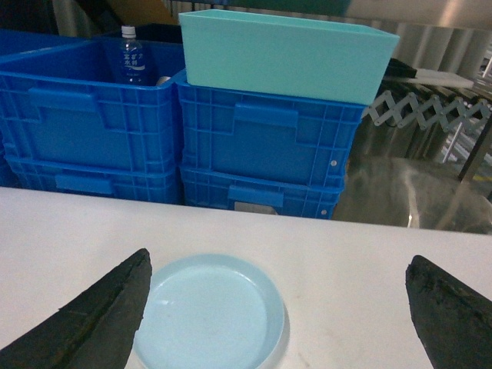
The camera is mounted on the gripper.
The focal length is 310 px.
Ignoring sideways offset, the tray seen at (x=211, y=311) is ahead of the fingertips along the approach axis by 18.1 centimetres.
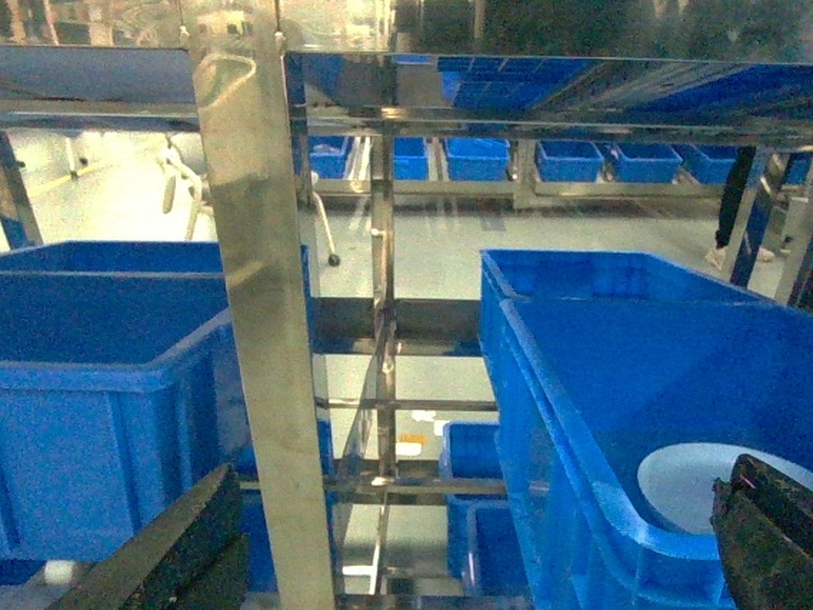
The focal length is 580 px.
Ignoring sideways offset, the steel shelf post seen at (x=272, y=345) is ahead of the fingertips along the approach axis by 18.1 centimetres.
